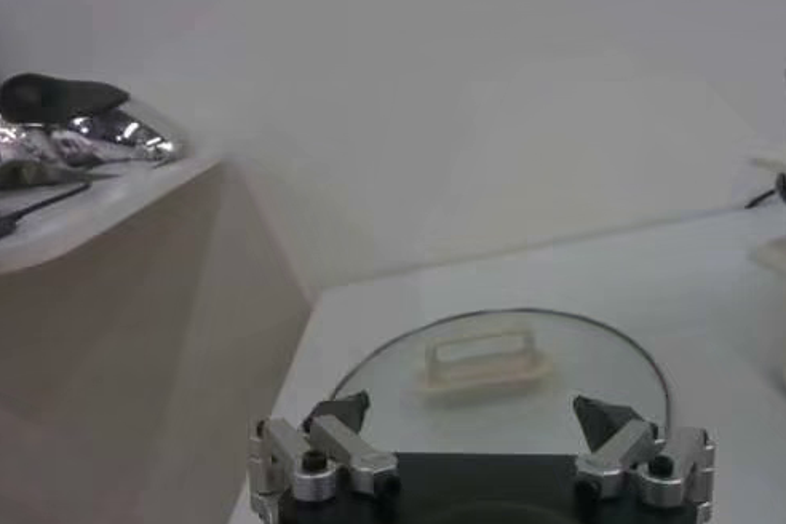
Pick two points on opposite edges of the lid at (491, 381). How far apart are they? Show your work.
True size ~ 28.2 cm
Endpoints: (342, 381), (665, 381)
Size in the image = 665 - 342 = 323 px
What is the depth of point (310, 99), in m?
0.612
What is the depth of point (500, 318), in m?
0.547
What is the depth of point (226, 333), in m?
0.727
